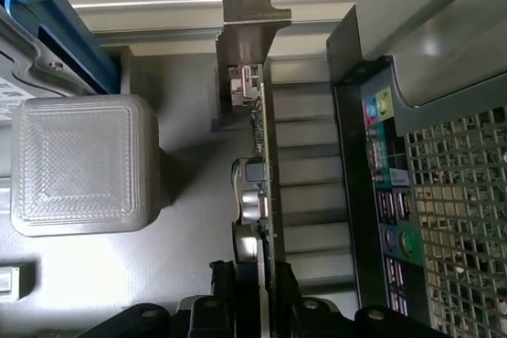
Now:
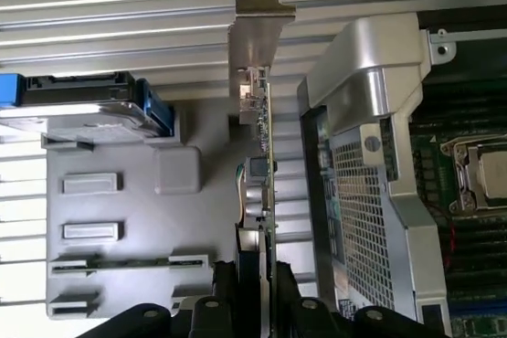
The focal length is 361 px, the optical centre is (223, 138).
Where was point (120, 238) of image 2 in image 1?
[24, 294]
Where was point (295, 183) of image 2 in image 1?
[325, 192]
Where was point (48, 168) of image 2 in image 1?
out of view
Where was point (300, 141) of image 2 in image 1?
[333, 125]
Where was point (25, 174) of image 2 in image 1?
out of view
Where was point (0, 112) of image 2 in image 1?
out of view
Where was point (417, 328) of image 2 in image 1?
on the gripper
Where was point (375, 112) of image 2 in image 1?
out of view
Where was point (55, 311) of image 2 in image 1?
out of view
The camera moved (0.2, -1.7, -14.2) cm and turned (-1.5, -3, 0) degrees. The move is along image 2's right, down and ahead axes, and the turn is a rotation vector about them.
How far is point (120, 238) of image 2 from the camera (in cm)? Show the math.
Match in image 1: (24, 294)
Lens distortion: small
Without the rotation = (24, 294) rotated by (1.5, 3, 0) degrees = (50, 279)
Parallax in x = 50 − 120 = -70 px
Pixels from centre = 50 − 223 = -173 px
Depth = (focal length × move right − pixels from centre × move ahead) ÷ parallax = (361 × 0.2 − (-173) × (-14.2)) ÷ (-70) = (72.2 − 2456.6) ÷ (-70) = -2384.4 ÷ (-70) = 34.1 cm
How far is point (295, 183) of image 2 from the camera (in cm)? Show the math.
Match in image 1: (325, 192)
Lens distortion: small
Without the rotation = (325, 192) rotated by (1.5, 3, 0) degrees = (345, 183)
Parallax in x = 345 − 295 = 50 px
Pixels from centre = 345 − 223 = 122 px
Depth = (focal length × move right − pixels from centre × move ahead) ÷ parallax = (361 × 0.2 − 122 × (-14.2)) ÷ 50 = (72.2 − (-1732.4)) ÷ 50 = 1804.6 ÷ 50 = 36.1 cm
